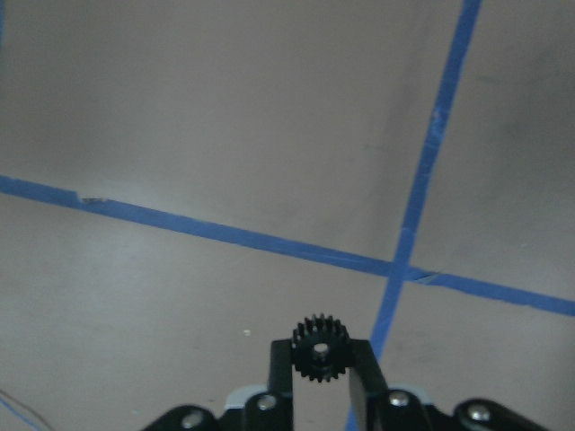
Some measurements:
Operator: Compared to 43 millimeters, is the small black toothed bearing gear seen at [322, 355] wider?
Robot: No.
